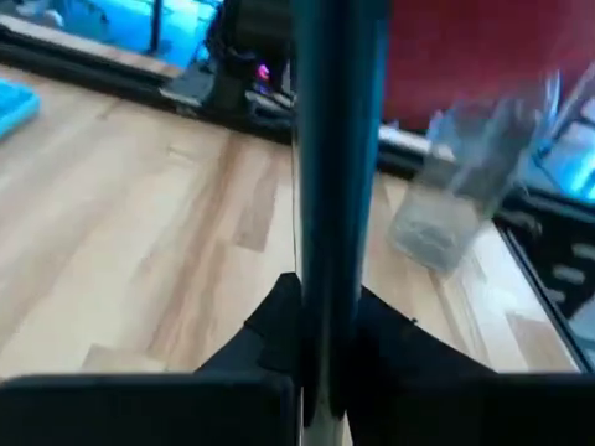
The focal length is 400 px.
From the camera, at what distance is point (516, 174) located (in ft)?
1.176

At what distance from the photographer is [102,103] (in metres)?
0.486

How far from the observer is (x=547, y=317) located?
387mm

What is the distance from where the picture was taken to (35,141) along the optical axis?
385 millimetres

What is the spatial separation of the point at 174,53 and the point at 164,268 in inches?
132.05

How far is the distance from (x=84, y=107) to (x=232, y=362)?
501 millimetres

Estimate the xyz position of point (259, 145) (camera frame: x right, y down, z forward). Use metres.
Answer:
(-0.049, -0.099, 0.514)

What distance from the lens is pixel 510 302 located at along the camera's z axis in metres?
0.391

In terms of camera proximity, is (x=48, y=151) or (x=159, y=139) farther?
(x=159, y=139)

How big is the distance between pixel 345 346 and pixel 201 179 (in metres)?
0.362

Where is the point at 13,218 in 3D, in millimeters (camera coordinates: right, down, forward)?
(-218, -3, 297)

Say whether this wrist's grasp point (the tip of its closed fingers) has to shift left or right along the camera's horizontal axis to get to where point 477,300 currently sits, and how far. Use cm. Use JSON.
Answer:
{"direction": "right", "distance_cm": 16.3}

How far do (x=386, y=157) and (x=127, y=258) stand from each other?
368 millimetres

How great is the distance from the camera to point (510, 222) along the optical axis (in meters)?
0.536

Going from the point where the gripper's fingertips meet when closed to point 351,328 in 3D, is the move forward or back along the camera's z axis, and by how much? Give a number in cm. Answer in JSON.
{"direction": "back", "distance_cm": 3.6}

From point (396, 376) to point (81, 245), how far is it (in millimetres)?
293

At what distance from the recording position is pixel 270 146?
519 millimetres

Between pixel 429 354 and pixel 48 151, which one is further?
pixel 48 151

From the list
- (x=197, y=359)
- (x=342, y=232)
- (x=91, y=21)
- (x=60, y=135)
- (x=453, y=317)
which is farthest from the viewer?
(x=91, y=21)

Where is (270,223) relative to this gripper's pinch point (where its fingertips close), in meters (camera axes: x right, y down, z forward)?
(-0.032, -0.019, 0.274)

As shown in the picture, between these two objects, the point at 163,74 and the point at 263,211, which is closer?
the point at 263,211

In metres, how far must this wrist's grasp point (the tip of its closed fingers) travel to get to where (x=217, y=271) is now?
0.216

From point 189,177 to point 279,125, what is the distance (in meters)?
0.170

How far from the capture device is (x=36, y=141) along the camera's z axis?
0.385m

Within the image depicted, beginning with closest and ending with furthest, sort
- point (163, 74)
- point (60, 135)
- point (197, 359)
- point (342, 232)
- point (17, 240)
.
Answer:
1. point (342, 232)
2. point (197, 359)
3. point (17, 240)
4. point (60, 135)
5. point (163, 74)

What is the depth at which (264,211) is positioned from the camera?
0.399 m

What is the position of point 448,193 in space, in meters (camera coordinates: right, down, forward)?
(0.140, -0.027, 0.379)
